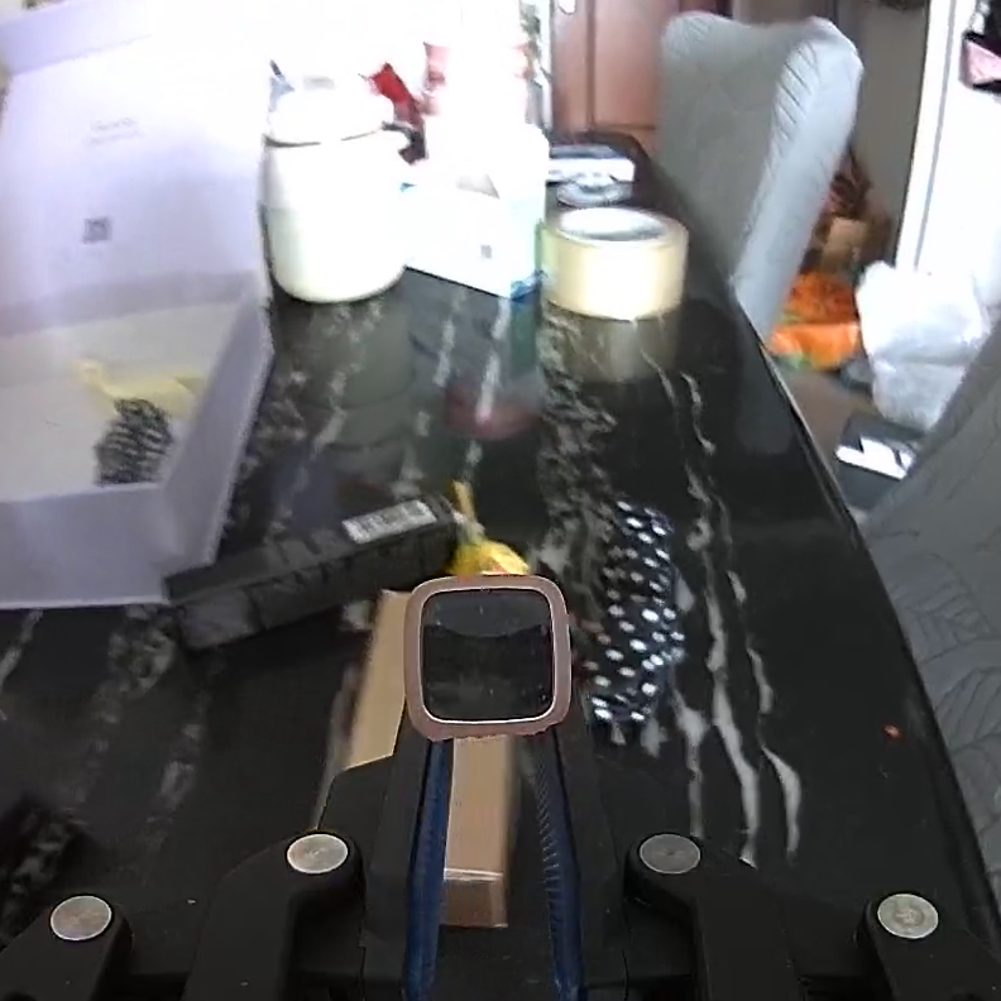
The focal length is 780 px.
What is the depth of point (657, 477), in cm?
36.7
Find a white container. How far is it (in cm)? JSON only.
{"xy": [335, 172], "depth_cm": 47.5}
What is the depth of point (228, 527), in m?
0.343
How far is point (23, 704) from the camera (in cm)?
25.7
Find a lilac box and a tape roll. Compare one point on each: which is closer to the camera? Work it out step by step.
Lilac box: pixel (118, 224), depth ≈ 44.3 cm
Tape roll: pixel (609, 263), depth ≈ 48.9 cm
Compare the depths: 44.3 < 48.9
Answer: lilac box
